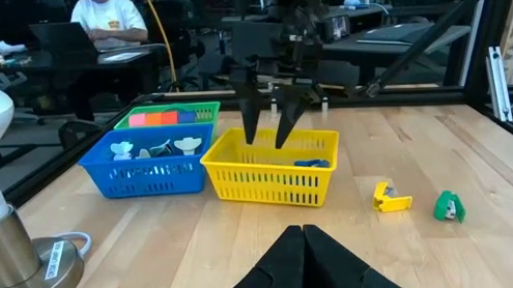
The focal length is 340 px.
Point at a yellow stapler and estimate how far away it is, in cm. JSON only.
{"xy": [386, 204], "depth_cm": 36.4}
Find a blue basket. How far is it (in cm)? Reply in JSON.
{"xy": [169, 174], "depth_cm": 40.8}
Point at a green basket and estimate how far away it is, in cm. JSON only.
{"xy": [206, 110], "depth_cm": 58.5}
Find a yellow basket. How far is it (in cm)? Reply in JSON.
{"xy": [255, 173], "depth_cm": 36.9}
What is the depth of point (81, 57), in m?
2.044
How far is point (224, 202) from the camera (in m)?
0.404
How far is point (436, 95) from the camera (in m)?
0.691
